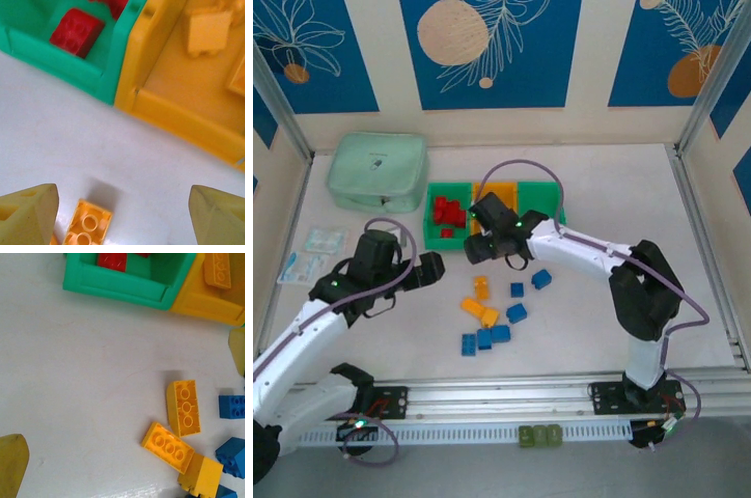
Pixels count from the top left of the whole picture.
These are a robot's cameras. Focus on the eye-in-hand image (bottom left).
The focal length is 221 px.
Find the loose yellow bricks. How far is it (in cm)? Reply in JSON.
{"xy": [183, 407], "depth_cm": 26.6}
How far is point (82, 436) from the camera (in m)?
0.225
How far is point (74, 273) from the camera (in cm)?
20.3
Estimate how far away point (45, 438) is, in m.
0.210
